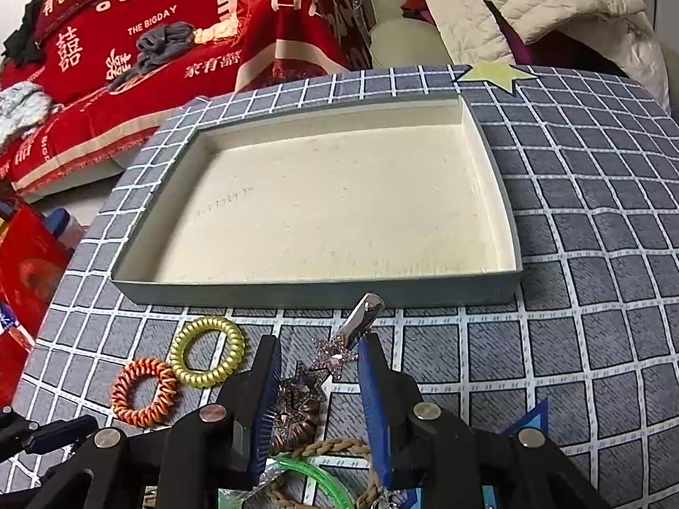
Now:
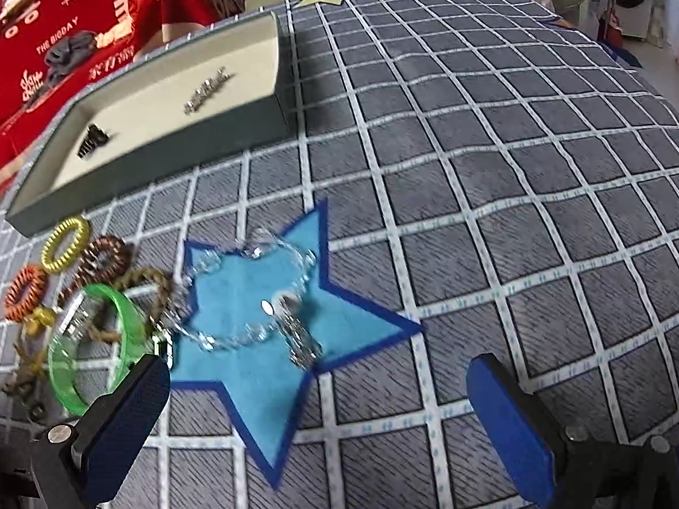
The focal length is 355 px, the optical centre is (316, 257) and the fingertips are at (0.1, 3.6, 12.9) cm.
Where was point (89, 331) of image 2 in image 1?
[267, 492]
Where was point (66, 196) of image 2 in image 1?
[208, 290]
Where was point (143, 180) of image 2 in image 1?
[325, 305]
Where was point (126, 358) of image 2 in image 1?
out of view
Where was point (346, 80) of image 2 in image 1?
[555, 234]
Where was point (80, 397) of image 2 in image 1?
out of view
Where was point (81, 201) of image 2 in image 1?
[228, 298]
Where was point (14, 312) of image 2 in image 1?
[132, 416]
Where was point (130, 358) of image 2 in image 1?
out of view
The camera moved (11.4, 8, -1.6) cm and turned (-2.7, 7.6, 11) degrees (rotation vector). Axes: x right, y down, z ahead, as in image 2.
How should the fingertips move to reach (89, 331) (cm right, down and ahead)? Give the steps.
Same point in image 1: (267, 492)
Lens distortion: too large to triangulate
Estimated depth ≈ 17.8 cm
Right of the camera ≈ -13.6 cm
Down from the camera ≈ 4.5 cm
Offset = (right, down, depth) − fingertips = (-13.6, 4.5, 17.8) − (0.1, 3.6, 12.9) = (-13.7, 0.9, 4.9) cm
Between the fingers? no
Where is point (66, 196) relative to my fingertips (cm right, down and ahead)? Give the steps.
Same point in image 1: (208, 290)
Lens distortion: too large to triangulate
Estimated depth ≈ 23.7 cm
Right of the camera ≈ -20.8 cm
Down from the camera ≈ -5.1 cm
Offset = (right, down, depth) − fingertips = (-20.8, -5.1, 23.7) − (0.1, 3.6, 12.9) = (-20.9, -8.7, 10.8) cm
Between the fingers? no
